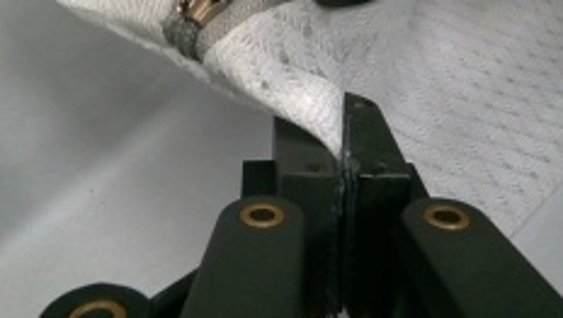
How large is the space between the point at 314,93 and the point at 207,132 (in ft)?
0.169

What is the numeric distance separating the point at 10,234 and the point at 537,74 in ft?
0.488

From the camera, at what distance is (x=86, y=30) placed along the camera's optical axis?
0.453 ft

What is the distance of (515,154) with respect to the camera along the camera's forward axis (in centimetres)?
14.5

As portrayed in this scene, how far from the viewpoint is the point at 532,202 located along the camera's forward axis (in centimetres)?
14.1

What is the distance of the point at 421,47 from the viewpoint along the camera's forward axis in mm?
153

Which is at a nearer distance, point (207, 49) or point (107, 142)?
point (207, 49)

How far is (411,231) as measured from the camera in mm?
67

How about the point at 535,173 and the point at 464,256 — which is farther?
the point at 535,173

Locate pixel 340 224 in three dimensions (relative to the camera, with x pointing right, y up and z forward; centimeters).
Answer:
(0.9, -1.0, 7.9)

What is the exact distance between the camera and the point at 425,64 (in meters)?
0.151

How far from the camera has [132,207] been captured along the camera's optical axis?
0.404 ft

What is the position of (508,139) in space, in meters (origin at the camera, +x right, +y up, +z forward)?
(0.063, 0.006, 0.147)

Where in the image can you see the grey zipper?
(241, 6)

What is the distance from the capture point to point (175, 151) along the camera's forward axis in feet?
0.426

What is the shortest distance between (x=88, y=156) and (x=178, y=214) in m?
0.026

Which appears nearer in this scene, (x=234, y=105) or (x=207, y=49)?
(x=207, y=49)

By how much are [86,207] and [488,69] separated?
118 mm
